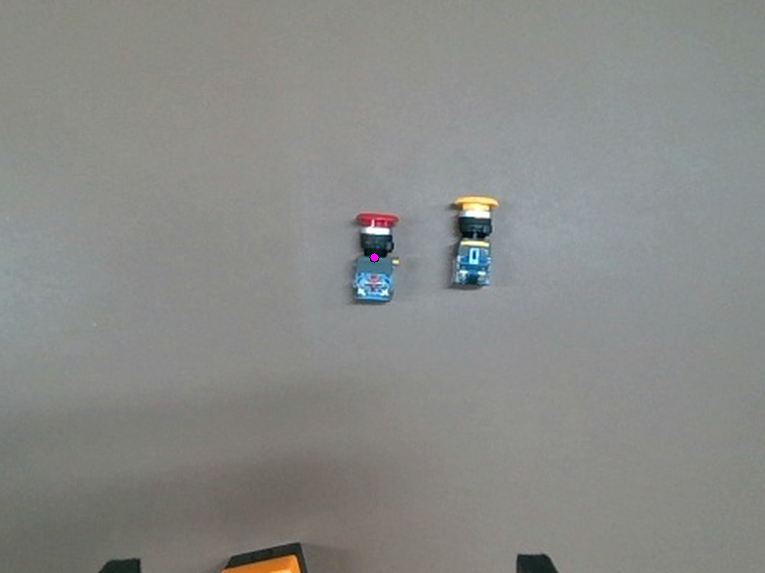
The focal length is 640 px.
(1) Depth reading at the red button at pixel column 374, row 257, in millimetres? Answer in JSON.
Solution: {"value_mm": 574}
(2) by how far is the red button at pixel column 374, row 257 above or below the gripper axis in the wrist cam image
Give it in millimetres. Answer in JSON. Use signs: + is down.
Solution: {"down_mm": -84}
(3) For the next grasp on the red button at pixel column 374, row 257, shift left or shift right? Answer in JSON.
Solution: {"value": "right"}
